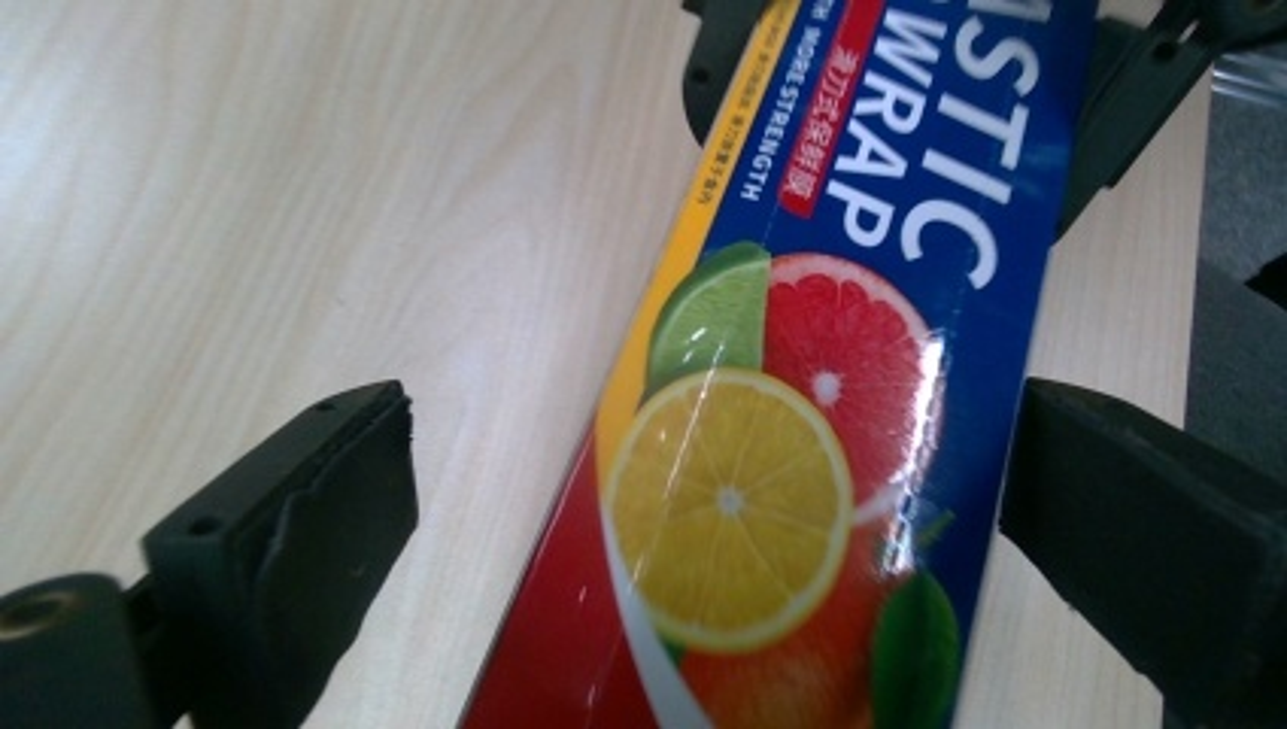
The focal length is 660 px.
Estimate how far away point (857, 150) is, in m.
0.09
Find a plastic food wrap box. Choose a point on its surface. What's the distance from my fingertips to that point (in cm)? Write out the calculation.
Where the fingertips would meet: pixel (700, 408), depth ≈ 11.4 cm
Plastic food wrap box: pixel (748, 593), depth ≈ 7.6 cm
Ahead = object depth - fingertip depth = 7.6 - 11.4 = -3.8 cm
Right of the fingertips ≈ 0.3 cm
Down from the fingertips ≈ 1.9 cm
Distance = √(ahead² + right² + down²) = √((-3.8)² + 0.3² + 1.9²) = 4.3 cm
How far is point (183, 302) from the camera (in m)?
0.20
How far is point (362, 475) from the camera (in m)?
0.08
